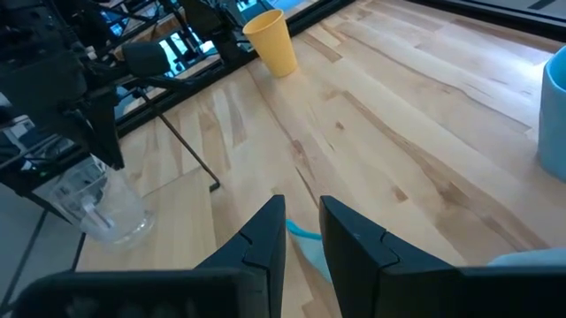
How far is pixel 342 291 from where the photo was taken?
0.08m

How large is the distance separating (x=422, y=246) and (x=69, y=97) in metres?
0.33

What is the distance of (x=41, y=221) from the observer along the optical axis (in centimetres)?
233.3

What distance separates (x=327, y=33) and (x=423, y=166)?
1.401 ft

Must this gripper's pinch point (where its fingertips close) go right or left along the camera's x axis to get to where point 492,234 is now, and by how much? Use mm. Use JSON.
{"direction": "right", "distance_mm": 171}

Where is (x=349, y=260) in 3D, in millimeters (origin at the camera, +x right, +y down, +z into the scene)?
(18, 28, 78)

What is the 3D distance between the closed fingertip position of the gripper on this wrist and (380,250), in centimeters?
4.4

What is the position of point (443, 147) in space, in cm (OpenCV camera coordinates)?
(18.3, -1.2, 32.4)

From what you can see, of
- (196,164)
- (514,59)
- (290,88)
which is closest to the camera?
(514,59)

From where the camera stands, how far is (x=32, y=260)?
6.630 feet

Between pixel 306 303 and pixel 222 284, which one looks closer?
pixel 222 284

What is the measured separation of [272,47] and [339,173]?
298 millimetres

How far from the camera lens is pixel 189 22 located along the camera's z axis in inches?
23.83

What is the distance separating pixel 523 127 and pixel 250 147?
1.150ft

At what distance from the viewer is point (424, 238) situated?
0.877 feet

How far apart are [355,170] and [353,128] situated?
0.08 meters

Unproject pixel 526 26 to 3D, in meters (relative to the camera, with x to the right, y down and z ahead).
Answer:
(0.336, -0.181, 0.392)

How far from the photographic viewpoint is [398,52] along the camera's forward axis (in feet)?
1.57

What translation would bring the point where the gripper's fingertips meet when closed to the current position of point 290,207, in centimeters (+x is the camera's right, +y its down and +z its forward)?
(0.0, 4.2, 24.8)

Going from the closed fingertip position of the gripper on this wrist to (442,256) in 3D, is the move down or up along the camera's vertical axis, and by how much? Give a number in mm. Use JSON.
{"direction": "down", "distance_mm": 68}

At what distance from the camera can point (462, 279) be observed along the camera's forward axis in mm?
39

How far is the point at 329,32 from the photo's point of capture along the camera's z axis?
63.2cm

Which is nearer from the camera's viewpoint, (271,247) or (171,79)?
(271,247)

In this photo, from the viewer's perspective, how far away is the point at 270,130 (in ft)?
1.58

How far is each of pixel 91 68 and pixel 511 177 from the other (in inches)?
16.15

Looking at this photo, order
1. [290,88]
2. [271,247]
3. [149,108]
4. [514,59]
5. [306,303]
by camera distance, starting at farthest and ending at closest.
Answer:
1. [149,108]
2. [290,88]
3. [514,59]
4. [306,303]
5. [271,247]

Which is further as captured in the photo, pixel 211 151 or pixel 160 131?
pixel 160 131
